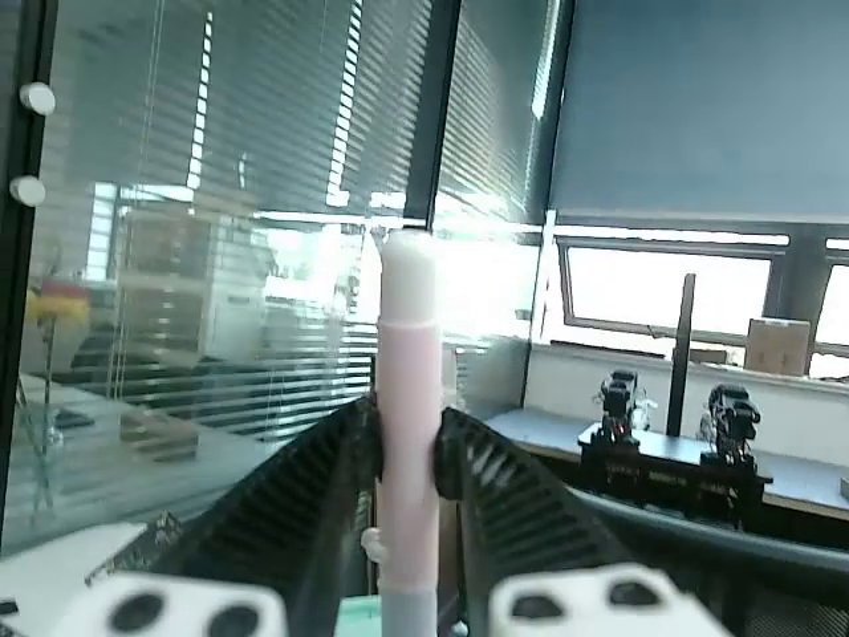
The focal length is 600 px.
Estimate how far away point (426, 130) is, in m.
1.347
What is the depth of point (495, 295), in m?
1.771
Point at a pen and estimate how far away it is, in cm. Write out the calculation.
Pixel: (407, 333)
Edges: (381, 433), (437, 433)
Apparent size = 437 − 381 = 56 px
True size ≈ 1.2 cm
Distance from the camera = focal length × true size / apparent size = 600 × 1.2 / 56 = 12.9 cm
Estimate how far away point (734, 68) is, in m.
1.803
